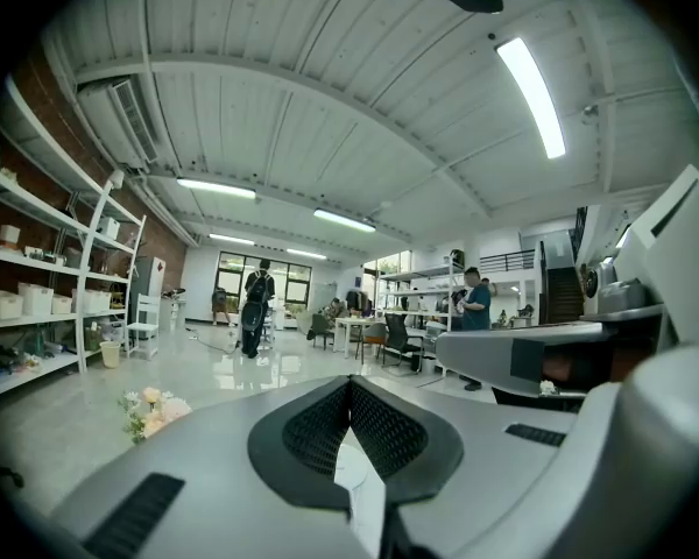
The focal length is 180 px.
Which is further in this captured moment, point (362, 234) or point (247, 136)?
point (362, 234)

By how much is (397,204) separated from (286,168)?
196.0 centimetres

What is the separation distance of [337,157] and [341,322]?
2911 mm

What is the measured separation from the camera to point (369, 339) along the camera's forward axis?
3035mm

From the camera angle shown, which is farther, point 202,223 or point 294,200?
point 202,223

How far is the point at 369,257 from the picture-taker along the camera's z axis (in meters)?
5.517

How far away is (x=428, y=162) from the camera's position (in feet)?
5.671

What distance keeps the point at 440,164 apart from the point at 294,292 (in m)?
5.081

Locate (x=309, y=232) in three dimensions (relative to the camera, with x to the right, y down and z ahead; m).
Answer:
(-1.064, -1.258, 4.529)

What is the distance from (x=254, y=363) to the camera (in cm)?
245.7

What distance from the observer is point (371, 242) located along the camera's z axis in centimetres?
491.9

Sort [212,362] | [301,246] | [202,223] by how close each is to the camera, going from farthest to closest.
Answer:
[301,246]
[202,223]
[212,362]

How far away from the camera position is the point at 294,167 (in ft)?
7.365

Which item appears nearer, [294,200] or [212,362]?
[212,362]

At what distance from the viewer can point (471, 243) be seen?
289.1 cm

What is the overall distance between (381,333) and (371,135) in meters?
2.957

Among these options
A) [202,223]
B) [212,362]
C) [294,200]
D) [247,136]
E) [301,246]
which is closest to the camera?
[247,136]

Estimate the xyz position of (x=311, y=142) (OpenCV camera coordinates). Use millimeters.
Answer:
(-461, -1683, 1829)

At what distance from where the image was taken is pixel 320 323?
3.759m

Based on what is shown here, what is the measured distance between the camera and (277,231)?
4.494 m

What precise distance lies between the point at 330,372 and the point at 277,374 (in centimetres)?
79.9

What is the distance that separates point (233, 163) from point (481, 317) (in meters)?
4.216

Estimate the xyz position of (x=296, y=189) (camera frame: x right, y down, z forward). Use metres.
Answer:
(-0.901, -1.548, 2.760)
